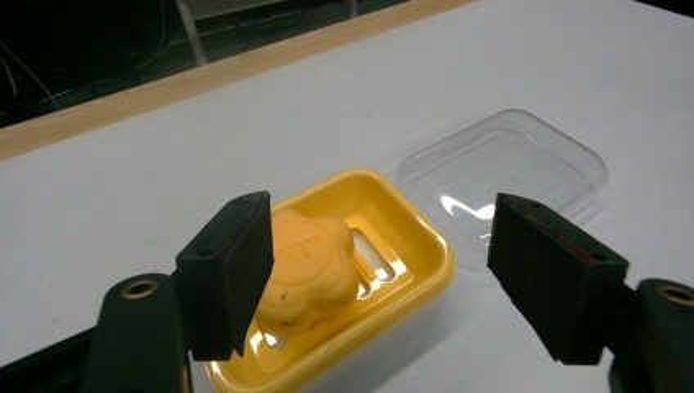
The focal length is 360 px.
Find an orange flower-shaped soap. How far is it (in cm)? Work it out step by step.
Pixel: (310, 293)
Opposite edges: (302, 330), (320, 219)
Apparent span = √((320 - 302)² + (330 - 219)²) = 112 px
Physical span ≈ 5.5 cm
Depth = focal length · physical span / apparent span = 360 · 5.5 / 112 = 17.7 cm
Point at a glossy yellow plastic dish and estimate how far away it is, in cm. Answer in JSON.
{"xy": [403, 254], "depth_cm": 21.1}
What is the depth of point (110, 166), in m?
0.28
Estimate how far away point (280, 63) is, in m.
0.41
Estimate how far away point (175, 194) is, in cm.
26.3
